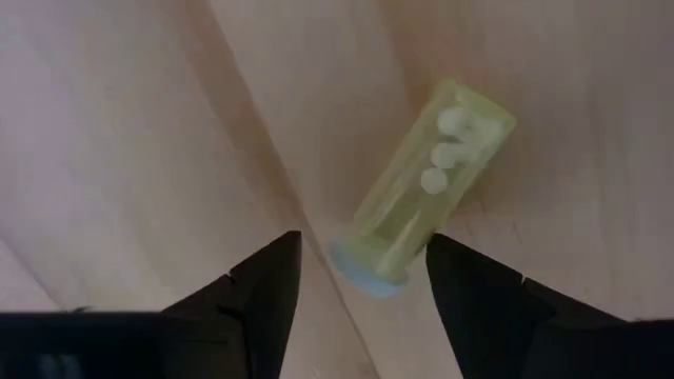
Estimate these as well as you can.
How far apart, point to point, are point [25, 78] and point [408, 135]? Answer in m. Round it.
Around 0.14 metres, point to point.
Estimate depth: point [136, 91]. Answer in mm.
Point [136, 91] sits about 119 millimetres away.
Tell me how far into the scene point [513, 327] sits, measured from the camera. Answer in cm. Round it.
Looks like 6 centimetres.
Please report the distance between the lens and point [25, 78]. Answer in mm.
Roughly 122 millimetres from the viewpoint.
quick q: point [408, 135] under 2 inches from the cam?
no
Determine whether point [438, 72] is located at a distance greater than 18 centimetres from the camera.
no
